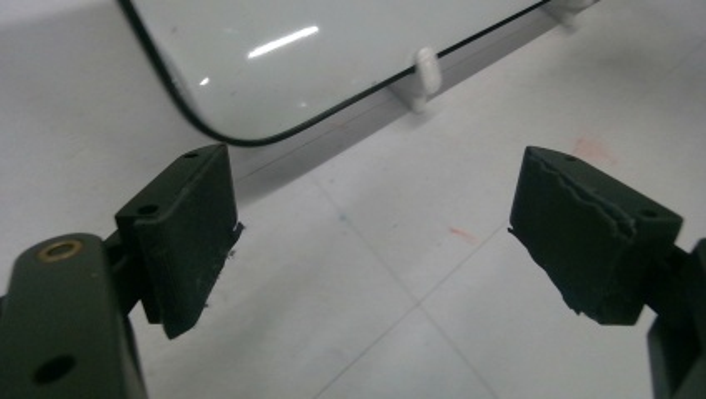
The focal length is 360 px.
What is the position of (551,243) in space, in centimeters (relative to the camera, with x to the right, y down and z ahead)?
(4.8, 1.1, 8.7)

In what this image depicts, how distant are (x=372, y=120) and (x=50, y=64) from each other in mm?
165

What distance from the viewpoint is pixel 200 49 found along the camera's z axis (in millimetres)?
125

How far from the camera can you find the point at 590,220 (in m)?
0.075

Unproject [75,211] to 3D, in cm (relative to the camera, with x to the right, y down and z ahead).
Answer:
(-11.4, 0.5, 14.7)

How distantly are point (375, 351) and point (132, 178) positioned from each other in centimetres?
12.7

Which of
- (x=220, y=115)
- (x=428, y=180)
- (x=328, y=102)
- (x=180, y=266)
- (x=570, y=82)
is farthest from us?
(x=570, y=82)

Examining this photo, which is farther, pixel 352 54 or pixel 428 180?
pixel 428 180

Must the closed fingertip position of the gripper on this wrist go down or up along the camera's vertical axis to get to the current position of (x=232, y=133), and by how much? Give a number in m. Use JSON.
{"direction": "up", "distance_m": 0.021}

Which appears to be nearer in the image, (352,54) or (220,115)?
(220,115)

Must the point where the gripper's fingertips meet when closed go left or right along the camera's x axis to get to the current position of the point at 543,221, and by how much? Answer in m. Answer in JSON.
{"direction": "right", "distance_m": 0.043}

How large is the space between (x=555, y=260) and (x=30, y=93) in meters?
0.227

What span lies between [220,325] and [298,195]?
6.4 centimetres

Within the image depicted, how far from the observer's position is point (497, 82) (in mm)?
234

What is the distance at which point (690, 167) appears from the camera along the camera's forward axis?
0.746 ft

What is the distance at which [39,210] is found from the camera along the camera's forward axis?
0.144 metres

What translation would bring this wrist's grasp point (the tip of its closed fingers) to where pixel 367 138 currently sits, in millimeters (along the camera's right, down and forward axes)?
(3, -28, 84)

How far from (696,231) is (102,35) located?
1.134 feet

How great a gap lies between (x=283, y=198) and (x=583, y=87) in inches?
8.73

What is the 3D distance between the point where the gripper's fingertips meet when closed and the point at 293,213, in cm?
6.5

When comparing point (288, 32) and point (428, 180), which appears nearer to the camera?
point (288, 32)

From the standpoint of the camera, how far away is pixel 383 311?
0.150 metres

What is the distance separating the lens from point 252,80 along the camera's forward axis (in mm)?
138

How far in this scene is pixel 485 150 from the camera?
20.3 cm

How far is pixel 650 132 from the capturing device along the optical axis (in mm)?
238

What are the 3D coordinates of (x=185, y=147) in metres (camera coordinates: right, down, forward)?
(-0.079, -0.025, 0.171)

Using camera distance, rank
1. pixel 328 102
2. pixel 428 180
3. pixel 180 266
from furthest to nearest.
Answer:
1. pixel 428 180
2. pixel 328 102
3. pixel 180 266
